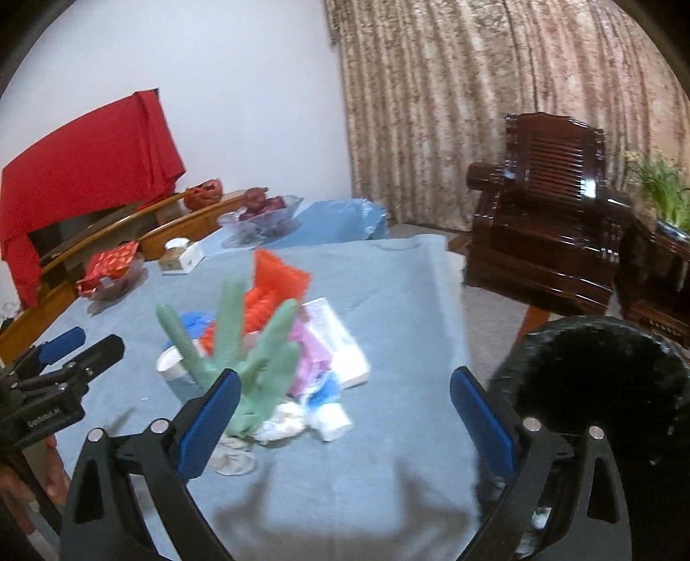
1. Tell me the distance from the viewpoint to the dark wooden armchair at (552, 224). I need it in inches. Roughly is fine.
~41 in.
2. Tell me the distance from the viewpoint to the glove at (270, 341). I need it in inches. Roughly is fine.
~8 in.
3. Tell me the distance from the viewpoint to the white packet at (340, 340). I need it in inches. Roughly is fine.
~11 in.
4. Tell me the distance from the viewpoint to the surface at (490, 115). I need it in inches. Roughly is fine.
~54 in.
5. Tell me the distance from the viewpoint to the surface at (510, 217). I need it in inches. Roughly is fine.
~45 in.
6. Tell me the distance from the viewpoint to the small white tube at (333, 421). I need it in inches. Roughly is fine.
~8 in.
